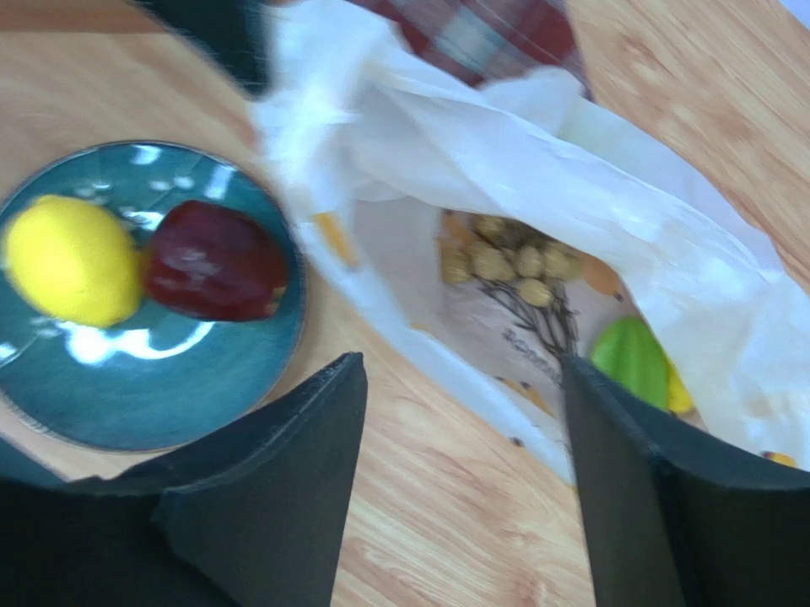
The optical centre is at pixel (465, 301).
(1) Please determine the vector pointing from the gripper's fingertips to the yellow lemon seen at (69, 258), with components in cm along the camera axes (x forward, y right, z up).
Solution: (16.4, -23.0, 4.2)
